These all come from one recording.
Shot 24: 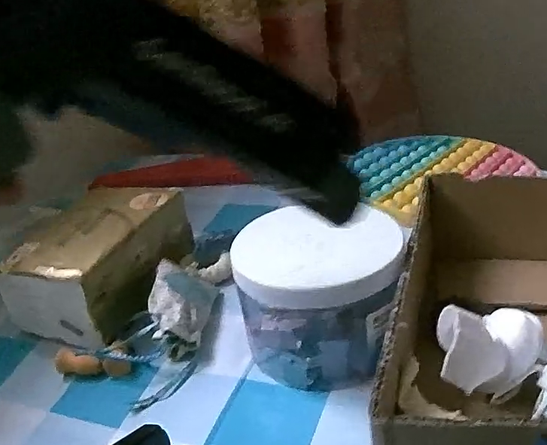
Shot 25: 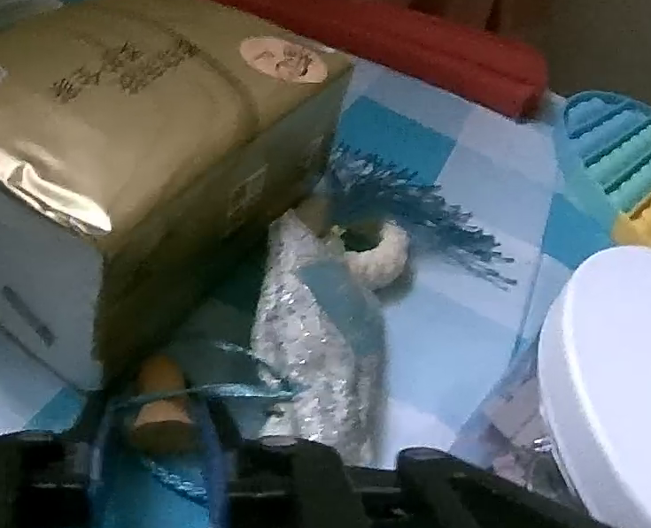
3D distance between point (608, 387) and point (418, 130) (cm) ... 21
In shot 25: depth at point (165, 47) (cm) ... 19
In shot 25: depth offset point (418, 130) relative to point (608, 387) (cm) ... 19
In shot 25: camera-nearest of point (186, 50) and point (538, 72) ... point (186, 50)
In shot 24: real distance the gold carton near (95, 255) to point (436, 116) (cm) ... 101
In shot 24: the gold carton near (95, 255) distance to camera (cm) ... 35
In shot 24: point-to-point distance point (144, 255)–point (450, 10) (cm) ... 96
